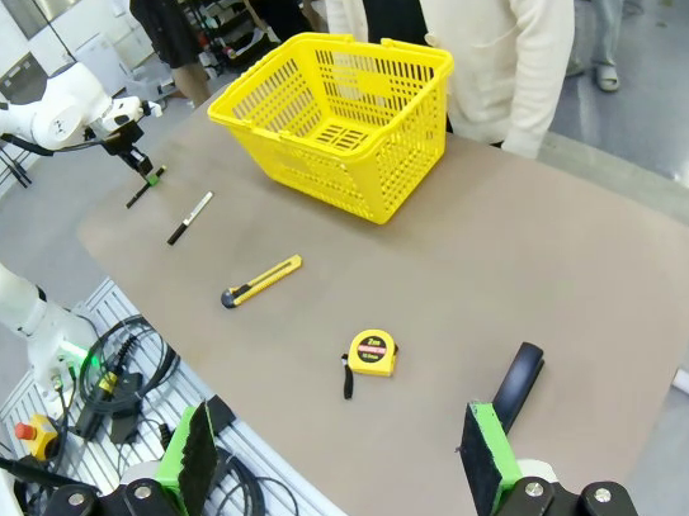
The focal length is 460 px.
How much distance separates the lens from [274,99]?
81.8 centimetres

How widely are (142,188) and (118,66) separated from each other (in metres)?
3.49

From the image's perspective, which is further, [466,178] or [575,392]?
[466,178]

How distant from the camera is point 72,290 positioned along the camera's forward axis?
227.2cm

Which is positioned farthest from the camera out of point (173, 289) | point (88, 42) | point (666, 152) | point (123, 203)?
point (88, 42)

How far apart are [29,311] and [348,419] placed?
70.4 centimetres

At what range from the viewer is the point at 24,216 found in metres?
3.03

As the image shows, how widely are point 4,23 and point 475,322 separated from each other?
4338 millimetres

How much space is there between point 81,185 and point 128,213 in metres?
2.46

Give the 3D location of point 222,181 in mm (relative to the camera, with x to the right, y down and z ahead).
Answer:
(-251, -158, 921)

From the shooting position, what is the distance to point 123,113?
2.724 feet

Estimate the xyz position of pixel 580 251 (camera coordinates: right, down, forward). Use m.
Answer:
(0.334, -0.011, 0.594)

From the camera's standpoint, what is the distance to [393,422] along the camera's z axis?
54.0cm

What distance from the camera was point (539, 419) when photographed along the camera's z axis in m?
0.49

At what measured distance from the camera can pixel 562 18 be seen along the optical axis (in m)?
0.59

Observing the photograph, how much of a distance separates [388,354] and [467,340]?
0.342 feet

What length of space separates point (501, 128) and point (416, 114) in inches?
11.19

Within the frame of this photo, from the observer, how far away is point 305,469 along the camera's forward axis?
533 mm

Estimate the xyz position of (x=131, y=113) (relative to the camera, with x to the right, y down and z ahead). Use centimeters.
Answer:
(-43.2, -29.8, 83.9)

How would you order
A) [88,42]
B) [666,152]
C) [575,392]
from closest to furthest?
[575,392]
[666,152]
[88,42]

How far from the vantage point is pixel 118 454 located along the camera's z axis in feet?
2.54
